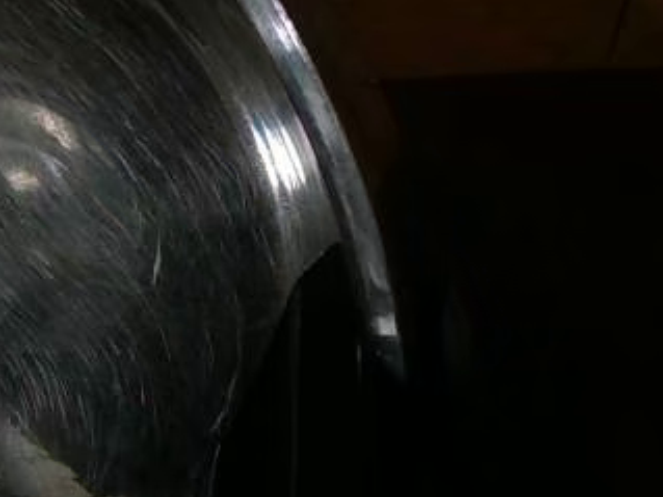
Which one is more distant from the lens: the surface at (339, 267) or the surface at (28, 342)? Reply in plain English.
The surface at (28, 342), it's more distant.
Is the surface at (107, 152) less than 10 in out from the lens? Reply YES or NO.
YES
Is the surface at (285, 244) at a shallower depth than the surface at (28, 339)? Reply YES or NO.
YES
what depth is the surface at (104, 254) at
Use inches. Reply in plain English.
Close to 5.4 in.
how far between the surface at (285, 244) and the surface at (240, 152)
Use inches. Reply in plain English.
Around 0.6 in.
Depth of the surface at (240, 152) from the viewer? Use inches. Reply in plain English.
Somewhere near 4.7 in.
